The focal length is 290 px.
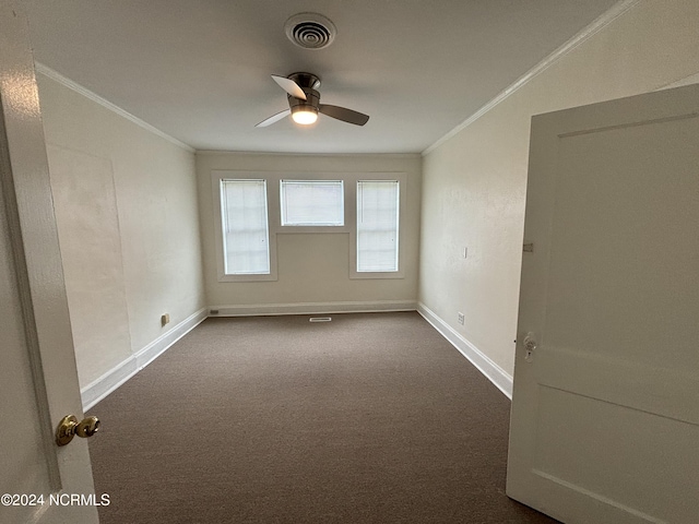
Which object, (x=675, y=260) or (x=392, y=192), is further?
(x=392, y=192)

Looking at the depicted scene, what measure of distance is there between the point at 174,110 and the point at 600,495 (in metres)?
4.03

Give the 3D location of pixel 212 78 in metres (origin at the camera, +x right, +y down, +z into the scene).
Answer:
(-1.01, -1.36, 2.11)

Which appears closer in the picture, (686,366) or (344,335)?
(686,366)

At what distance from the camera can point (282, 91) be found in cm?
234

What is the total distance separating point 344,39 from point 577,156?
1.41 meters

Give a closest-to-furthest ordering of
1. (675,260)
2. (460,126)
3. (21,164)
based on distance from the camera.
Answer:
(21,164) < (675,260) < (460,126)

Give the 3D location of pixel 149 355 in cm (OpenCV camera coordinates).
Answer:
(-217, 101, 310)

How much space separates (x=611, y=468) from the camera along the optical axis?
4.17 ft

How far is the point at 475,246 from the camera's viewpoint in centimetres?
296

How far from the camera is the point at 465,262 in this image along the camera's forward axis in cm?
320

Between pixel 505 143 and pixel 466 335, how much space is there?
2000 mm

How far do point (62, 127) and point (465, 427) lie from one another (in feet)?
12.1

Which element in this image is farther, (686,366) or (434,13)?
(434,13)

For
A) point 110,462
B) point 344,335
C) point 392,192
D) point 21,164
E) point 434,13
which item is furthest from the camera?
point 392,192

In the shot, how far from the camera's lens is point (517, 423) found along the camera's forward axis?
1.48 m

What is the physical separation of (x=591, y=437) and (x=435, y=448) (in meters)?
0.90

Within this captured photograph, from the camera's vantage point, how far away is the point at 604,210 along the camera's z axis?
1.19m

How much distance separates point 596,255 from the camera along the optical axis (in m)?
1.22

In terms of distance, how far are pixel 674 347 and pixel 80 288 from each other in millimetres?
3555

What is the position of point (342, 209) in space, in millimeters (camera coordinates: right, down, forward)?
(-114, -849, 4582)

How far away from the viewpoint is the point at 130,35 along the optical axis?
1634mm

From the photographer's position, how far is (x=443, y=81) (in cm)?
220
